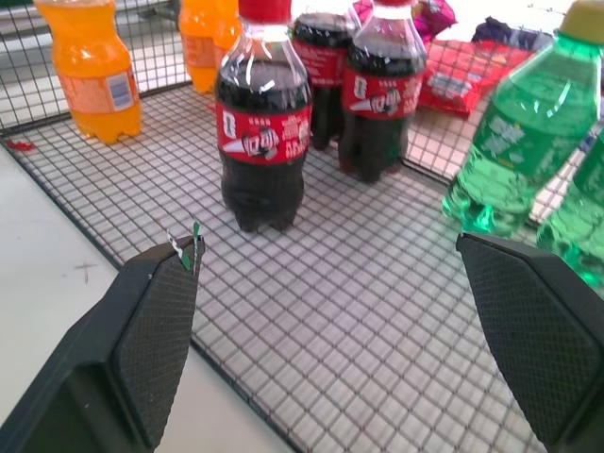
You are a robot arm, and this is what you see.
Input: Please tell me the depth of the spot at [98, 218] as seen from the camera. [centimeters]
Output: 28.8 cm
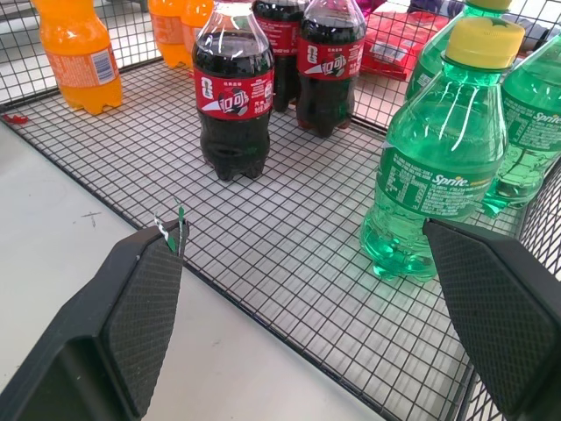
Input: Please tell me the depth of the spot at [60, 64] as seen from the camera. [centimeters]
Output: 33.2 cm
